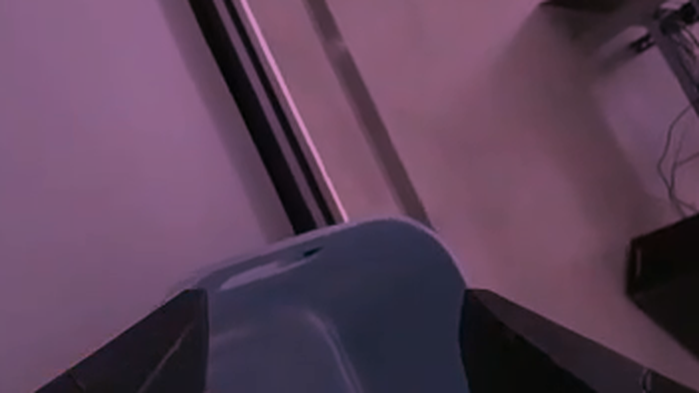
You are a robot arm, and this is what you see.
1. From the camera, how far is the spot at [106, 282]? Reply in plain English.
That's 0.26 m.
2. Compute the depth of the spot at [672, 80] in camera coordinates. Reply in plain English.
Roughly 3.16 m.
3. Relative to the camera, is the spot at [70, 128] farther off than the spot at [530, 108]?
No.
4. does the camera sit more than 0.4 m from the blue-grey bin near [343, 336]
No.
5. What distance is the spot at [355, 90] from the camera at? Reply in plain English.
Roughly 1.76 m from the viewpoint.
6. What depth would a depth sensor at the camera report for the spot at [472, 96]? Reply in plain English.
Looks like 2.09 m.
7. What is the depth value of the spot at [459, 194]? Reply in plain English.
Somewhere near 1.84 m.
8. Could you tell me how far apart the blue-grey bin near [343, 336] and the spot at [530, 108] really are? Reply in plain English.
They're about 2.11 m apart.
